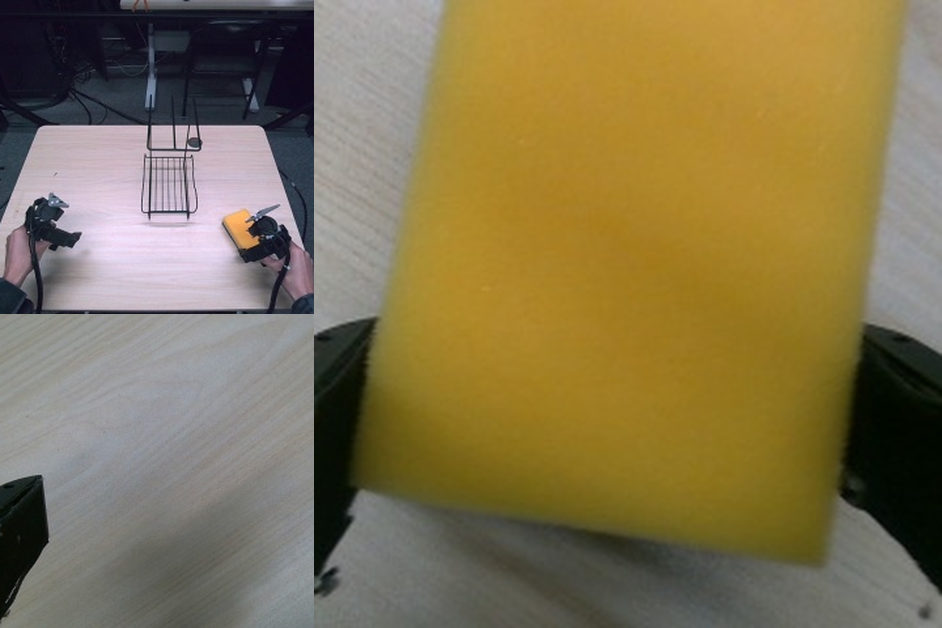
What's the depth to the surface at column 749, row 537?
Approximately 7.6 cm.

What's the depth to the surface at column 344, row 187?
Approximately 10.7 cm.

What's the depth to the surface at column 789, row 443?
Approximately 7.8 cm.

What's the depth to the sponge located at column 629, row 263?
Approximately 7.7 cm.

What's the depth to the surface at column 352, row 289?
Approximately 10.6 cm.

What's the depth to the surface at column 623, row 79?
Approximately 7.8 cm.

